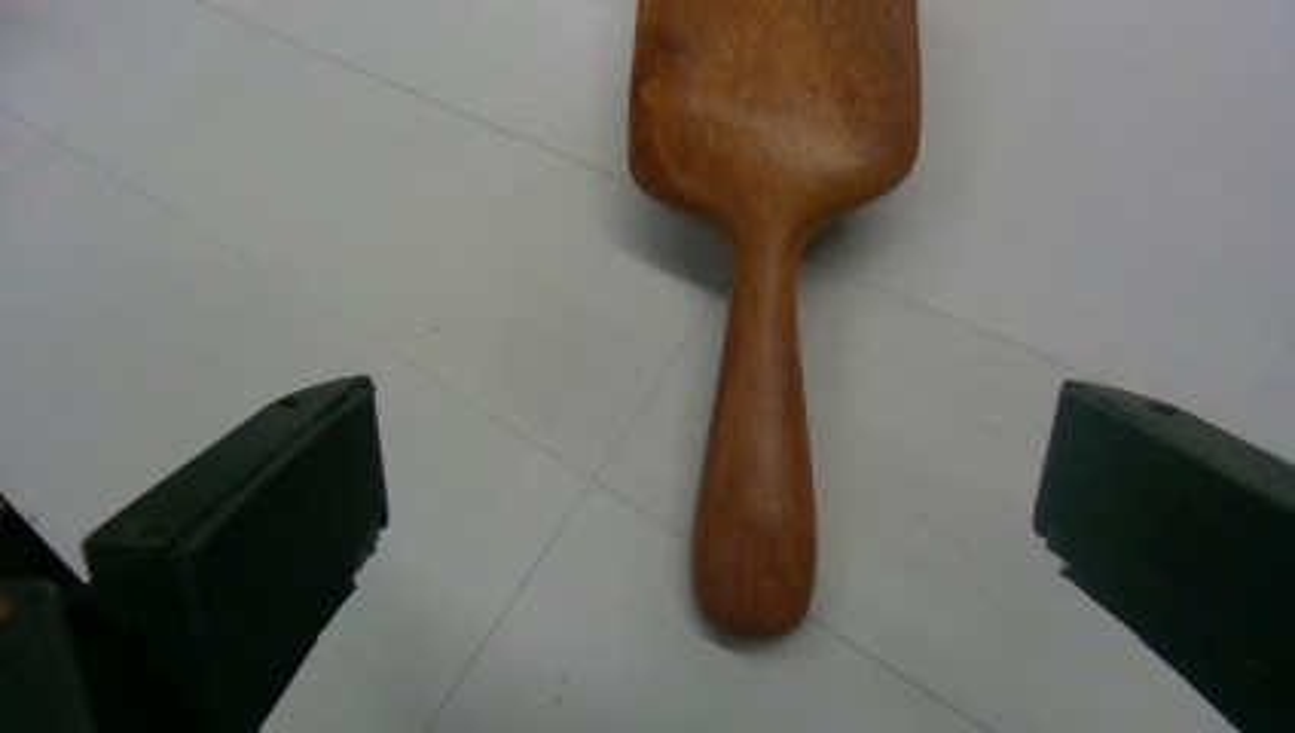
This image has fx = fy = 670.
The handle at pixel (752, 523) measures 0.024m across.
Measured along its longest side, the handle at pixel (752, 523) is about 0.098m.
